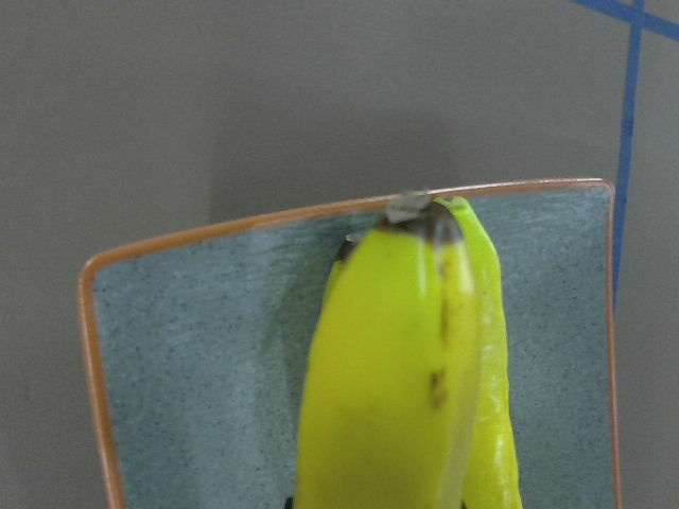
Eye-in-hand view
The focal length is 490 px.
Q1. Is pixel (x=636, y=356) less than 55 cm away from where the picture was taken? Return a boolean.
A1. true

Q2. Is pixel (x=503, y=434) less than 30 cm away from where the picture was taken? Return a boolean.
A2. true

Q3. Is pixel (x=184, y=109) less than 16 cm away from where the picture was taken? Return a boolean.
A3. false

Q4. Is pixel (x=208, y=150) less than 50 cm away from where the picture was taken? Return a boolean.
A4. true

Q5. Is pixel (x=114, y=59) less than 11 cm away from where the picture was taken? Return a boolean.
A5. false

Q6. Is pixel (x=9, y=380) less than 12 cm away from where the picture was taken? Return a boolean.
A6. false

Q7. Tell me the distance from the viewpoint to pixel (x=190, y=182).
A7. The distance between the lens and pixel (x=190, y=182) is 20.5 cm.

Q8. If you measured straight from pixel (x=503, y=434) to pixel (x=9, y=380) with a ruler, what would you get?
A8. Pixel (x=9, y=380) lies at a distance from pixel (x=503, y=434) of about 18.5 cm.

